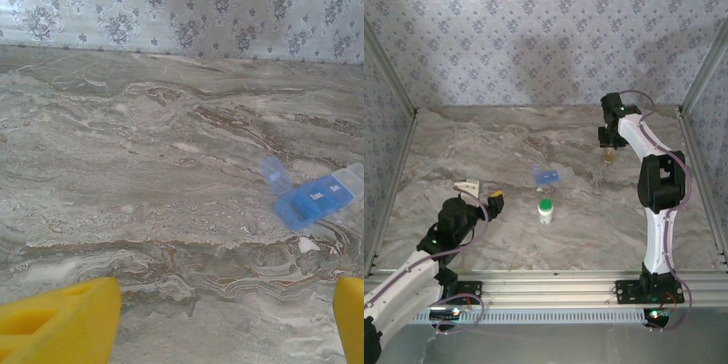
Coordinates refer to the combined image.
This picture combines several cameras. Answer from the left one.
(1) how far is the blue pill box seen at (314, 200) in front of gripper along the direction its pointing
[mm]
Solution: Approximately 204 mm.
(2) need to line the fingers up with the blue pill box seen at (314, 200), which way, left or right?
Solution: Right.
